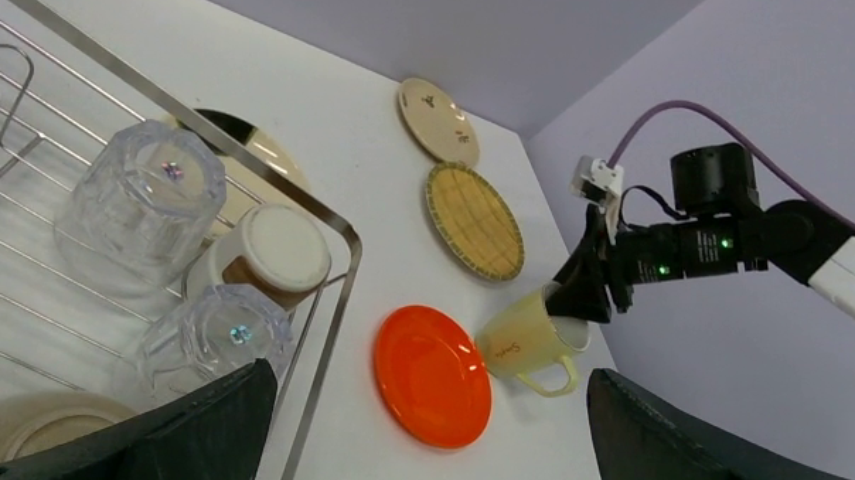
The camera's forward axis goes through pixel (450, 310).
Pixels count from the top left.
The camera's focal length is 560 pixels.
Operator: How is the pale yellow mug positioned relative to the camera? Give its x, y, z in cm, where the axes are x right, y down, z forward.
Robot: (7.7, 3.3, 58.6)
